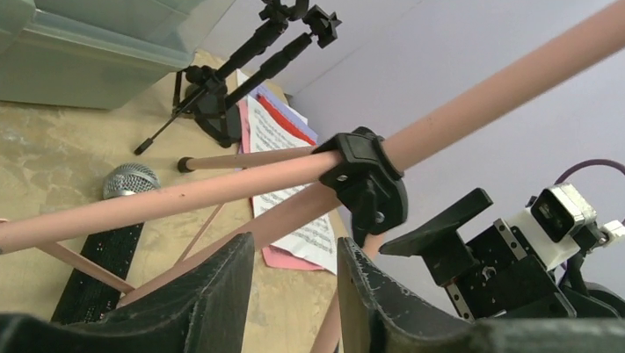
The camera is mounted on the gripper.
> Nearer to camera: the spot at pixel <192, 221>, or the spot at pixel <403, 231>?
spot at pixel <192, 221>
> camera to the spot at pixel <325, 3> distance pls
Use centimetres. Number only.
70.5
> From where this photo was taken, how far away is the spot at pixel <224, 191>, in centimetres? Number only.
17.7
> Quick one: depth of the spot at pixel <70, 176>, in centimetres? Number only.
34.6
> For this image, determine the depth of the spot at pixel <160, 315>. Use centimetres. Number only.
7.2
